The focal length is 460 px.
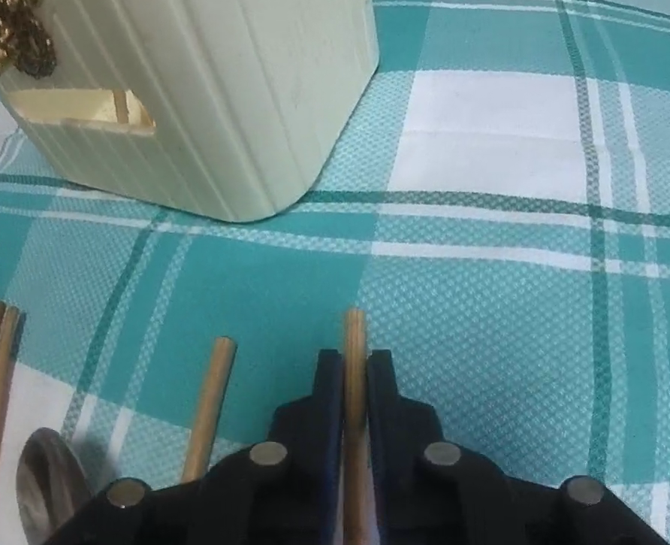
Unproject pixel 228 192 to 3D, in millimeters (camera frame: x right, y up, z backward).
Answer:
(-36, 27, -153)

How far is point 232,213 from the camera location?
0.536 feet

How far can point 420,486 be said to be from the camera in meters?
0.07

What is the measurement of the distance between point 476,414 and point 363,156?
106mm

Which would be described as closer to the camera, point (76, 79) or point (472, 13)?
point (76, 79)

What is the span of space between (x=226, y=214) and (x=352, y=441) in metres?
0.09

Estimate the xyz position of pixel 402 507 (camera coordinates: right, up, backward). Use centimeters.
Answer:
(1.1, -3.9, -6.8)

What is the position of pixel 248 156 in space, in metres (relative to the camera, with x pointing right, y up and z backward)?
(-0.027, 0.036, -0.142)

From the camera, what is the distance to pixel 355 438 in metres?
0.12

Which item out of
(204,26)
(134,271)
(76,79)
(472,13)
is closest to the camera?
(204,26)

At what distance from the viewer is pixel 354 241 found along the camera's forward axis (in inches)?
6.23

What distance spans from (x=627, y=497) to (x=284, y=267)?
13.2cm

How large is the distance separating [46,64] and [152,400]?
0.380ft

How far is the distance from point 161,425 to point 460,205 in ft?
0.41

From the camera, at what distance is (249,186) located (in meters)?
0.15

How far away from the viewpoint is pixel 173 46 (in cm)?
10.2

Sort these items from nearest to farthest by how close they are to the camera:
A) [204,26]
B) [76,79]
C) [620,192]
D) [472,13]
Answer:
[204,26]
[76,79]
[620,192]
[472,13]

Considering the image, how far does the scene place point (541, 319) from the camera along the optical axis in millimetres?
132

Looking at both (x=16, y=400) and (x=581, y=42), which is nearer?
(x=16, y=400)

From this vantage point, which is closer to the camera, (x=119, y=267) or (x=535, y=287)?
(x=535, y=287)

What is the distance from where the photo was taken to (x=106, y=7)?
0.09m

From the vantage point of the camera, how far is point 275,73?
13.1 centimetres

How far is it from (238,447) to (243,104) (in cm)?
10.1
